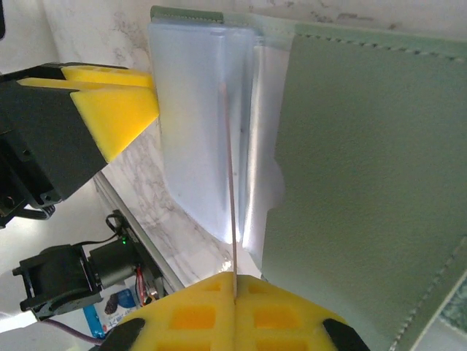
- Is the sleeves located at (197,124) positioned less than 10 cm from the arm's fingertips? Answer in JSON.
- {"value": true}
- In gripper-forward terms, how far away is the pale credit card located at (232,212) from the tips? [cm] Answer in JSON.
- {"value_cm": 3.2}
